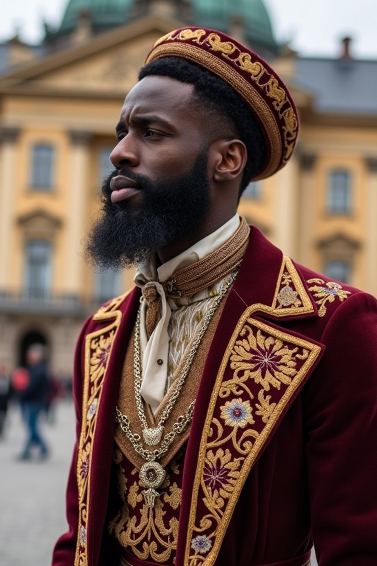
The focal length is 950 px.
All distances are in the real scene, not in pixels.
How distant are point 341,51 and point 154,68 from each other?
46.2 metres

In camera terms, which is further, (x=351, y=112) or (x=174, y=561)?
(x=351, y=112)

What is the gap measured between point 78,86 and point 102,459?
1489 inches

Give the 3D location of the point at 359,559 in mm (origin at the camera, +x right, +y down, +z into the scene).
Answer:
(314, 508, 1739)

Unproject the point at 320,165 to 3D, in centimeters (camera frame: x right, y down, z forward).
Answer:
(574, -510, 4117)

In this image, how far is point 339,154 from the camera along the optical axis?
41.0m

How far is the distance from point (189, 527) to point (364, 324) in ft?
1.73

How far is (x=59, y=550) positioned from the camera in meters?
2.21

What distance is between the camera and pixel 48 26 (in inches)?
1785

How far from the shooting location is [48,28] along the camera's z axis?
44.8 m

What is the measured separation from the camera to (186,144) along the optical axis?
204 cm

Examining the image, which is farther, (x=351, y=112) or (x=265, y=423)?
(x=351, y=112)

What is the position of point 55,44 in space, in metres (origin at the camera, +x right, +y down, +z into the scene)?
(-6.34, -11.35, 45.03)

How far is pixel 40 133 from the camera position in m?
38.8

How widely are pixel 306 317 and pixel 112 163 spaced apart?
20.8 inches

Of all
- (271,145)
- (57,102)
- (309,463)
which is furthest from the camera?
(57,102)

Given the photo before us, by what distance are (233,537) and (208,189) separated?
2.42 feet

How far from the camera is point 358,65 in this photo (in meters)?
45.3

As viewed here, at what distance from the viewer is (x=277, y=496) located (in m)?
1.88

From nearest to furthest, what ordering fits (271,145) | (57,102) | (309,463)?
1. (309,463)
2. (271,145)
3. (57,102)

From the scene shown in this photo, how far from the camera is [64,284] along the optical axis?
3829 centimetres

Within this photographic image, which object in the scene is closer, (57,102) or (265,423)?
(265,423)

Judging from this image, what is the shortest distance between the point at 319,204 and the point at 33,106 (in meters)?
12.9
